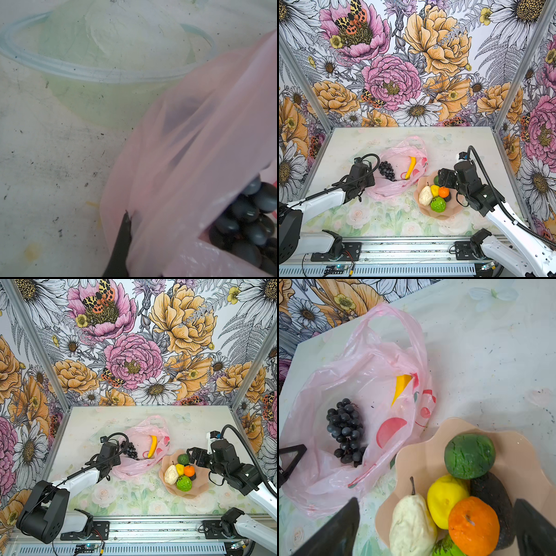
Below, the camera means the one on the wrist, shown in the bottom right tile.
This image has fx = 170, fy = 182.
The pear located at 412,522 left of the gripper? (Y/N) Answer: Y
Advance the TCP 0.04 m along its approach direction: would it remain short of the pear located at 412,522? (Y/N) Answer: Y
